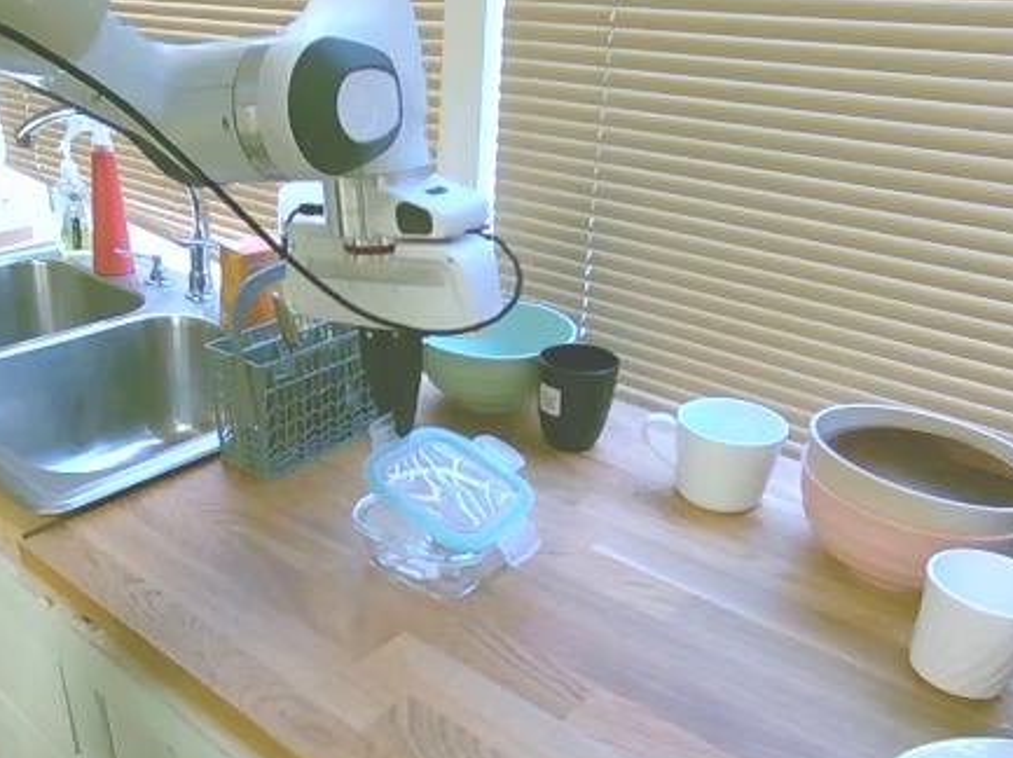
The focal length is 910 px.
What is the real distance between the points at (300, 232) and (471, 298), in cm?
17.8
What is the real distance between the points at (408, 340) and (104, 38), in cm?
30.8
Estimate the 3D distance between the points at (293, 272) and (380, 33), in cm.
21.9
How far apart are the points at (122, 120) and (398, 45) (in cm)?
19.8
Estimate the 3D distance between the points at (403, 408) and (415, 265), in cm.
12.9
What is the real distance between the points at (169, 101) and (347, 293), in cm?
20.6
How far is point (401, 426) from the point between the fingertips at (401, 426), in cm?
1.5
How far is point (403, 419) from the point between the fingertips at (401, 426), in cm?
1.8
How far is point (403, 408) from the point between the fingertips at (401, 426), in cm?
2.8
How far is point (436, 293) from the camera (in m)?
0.70
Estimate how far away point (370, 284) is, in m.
0.73
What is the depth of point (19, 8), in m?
0.40
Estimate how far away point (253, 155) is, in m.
0.61
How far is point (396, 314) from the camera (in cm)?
72.9
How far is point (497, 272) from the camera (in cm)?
69.2
